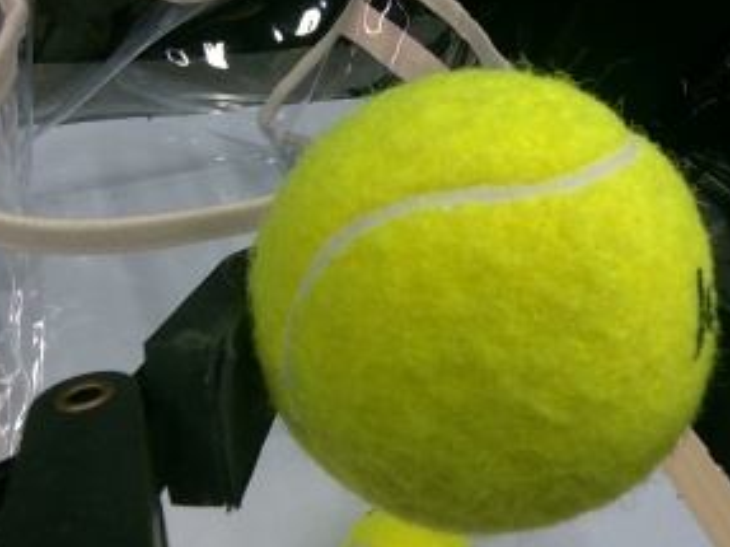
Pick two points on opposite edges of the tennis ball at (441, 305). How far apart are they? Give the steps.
Physical size ≈ 5.8 cm
Opposite edges: (256, 327), (713, 273)
Size in the image = √((713 − 256)² + (327 − 273)²) = 460 px
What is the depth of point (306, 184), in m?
0.07
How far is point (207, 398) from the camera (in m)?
0.07
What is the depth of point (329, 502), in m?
0.30
